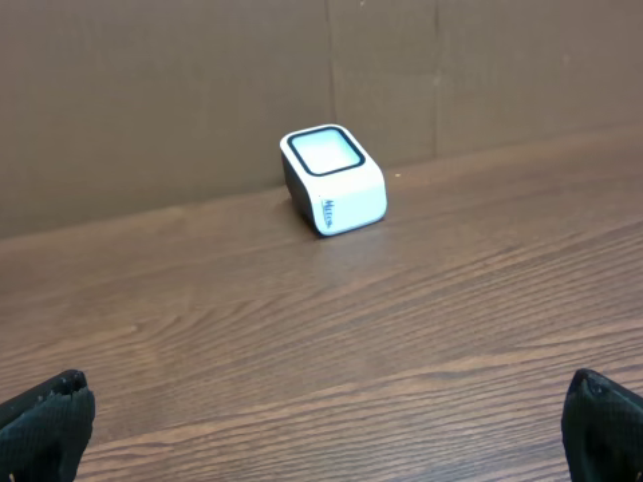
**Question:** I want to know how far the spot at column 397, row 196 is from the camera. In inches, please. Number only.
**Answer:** 22.0

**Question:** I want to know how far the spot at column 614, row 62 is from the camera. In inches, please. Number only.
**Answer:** 25.4

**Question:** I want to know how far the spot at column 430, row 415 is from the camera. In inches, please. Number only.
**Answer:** 11.0

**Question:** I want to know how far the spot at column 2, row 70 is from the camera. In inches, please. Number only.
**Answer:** 19.6

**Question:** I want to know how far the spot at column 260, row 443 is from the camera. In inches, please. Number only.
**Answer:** 10.7

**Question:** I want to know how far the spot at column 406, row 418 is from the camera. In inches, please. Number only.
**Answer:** 10.9

